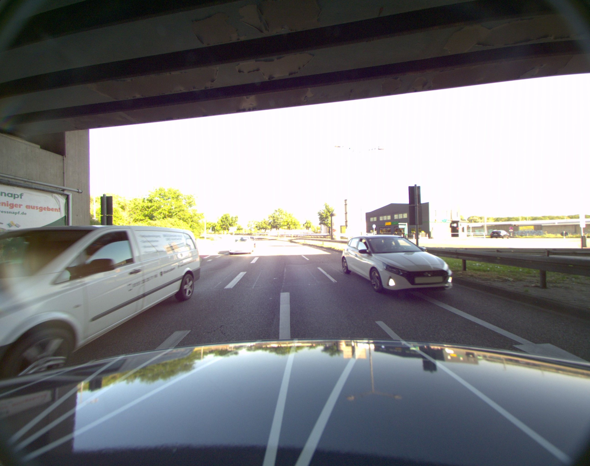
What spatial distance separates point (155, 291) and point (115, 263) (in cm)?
89

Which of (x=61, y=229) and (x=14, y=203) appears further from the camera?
(x=61, y=229)

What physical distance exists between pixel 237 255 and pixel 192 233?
3637cm

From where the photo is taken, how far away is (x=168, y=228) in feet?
138

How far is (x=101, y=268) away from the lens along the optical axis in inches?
129

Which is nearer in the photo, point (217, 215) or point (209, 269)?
point (209, 269)

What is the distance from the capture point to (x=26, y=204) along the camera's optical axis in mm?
6436

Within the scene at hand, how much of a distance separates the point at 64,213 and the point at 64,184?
1.08 m

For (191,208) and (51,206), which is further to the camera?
(191,208)

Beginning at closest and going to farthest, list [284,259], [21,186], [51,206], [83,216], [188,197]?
[21,186] < [51,206] < [83,216] < [284,259] < [188,197]

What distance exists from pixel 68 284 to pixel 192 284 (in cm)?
321

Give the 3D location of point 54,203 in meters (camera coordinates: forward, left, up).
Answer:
(7.14, 8.34, 1.10)

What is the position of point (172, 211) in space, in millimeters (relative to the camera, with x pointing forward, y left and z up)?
(52920, 31594, 6023)

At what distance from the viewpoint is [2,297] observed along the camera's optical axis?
2.10 m

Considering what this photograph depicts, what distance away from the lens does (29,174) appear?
6.59 m

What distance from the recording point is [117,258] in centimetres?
341

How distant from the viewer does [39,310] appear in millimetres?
2245

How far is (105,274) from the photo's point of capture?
2.82 metres

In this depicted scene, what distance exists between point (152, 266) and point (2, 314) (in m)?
2.09

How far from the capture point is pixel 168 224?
43187 millimetres

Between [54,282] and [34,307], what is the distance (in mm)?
317

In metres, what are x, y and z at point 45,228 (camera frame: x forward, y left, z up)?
(6.88, 8.33, 0.24)

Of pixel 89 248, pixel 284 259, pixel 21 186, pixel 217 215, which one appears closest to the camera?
pixel 89 248
